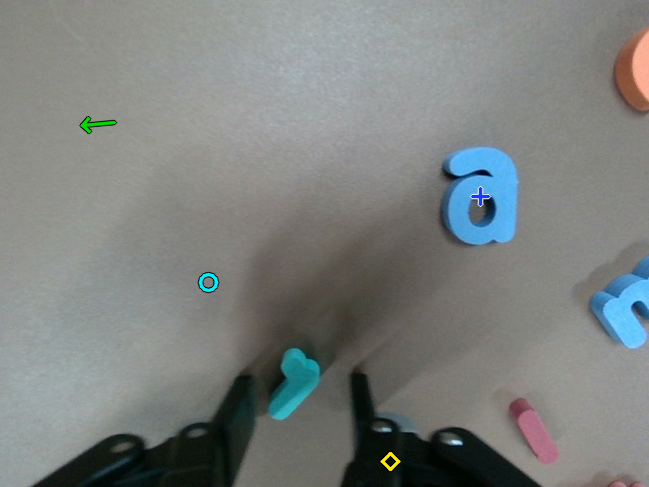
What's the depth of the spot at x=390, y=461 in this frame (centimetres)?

9.4 cm.

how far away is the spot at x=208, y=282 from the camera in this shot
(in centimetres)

14.6 cm.

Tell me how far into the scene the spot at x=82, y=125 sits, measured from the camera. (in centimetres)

13.2 cm.

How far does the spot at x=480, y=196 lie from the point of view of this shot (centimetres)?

14.1 cm.

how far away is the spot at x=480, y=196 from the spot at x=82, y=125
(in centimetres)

14.0 cm.

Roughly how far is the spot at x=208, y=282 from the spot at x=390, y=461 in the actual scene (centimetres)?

8.8 cm.

